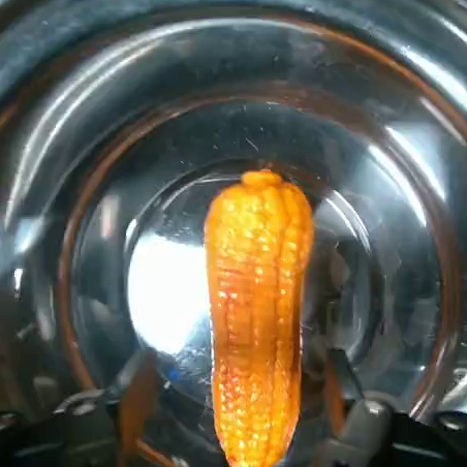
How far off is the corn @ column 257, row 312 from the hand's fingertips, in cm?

2.3 cm

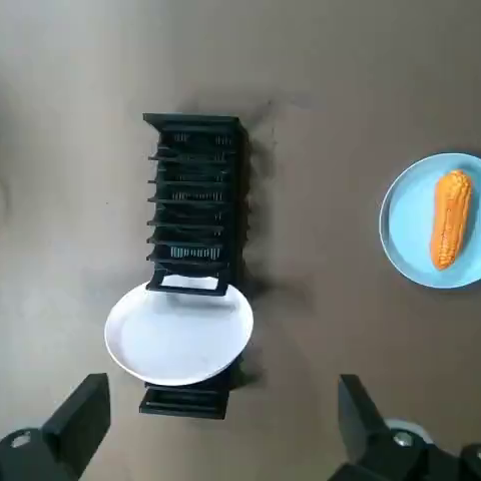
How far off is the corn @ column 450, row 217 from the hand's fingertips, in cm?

44.9 cm

